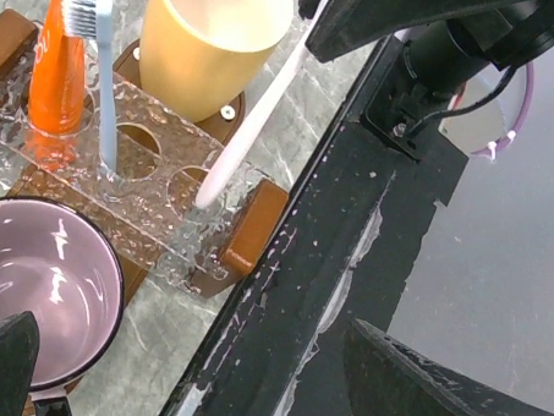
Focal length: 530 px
Work out how far left or right the yellow cup at (220,11) is from the claw. Answer: right 1.0cm
The gripper must shift which way to line up with the grey-blue toothbrush, left or right? Answer: left
how far till the fingertips are even with the toothbrush handle at (109,116) Answer: ~13.7cm
Would a 20cm advance of the TCP along its approach vector fall short of the yellow cup at (220,11)? Answer: yes
With 20cm more along my pointing direction, would I still be short of the grey-blue toothbrush? Answer: no
